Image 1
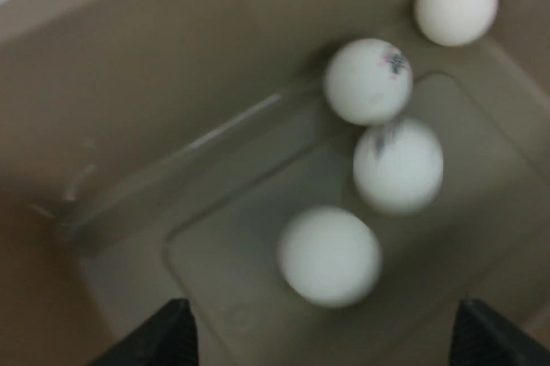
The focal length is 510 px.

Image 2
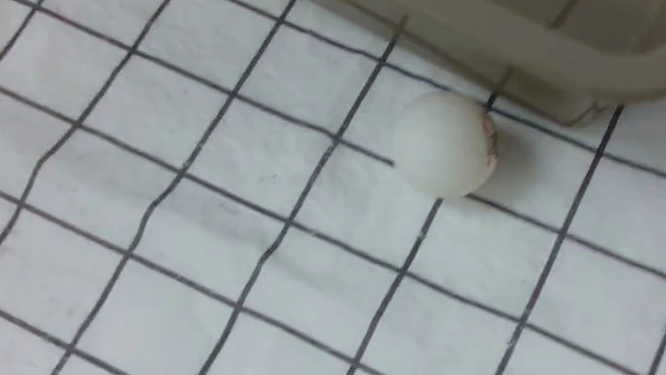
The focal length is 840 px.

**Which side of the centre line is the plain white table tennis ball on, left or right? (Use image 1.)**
Right.

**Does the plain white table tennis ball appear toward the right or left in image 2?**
Right.

